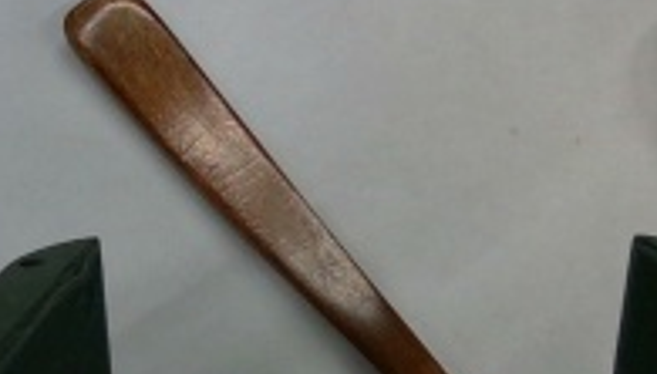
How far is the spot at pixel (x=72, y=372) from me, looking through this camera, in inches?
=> 3.2 in.
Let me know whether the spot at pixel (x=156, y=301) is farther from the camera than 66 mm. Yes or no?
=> yes
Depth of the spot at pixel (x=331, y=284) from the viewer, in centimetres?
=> 13.1 cm from the camera.
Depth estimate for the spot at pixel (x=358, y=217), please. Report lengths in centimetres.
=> The spot at pixel (x=358, y=217) sits about 14.2 cm away.
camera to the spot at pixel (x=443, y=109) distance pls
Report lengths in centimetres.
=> 15.1 cm from the camera.
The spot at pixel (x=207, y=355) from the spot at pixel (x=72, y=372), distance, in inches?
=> approx 2.0 in
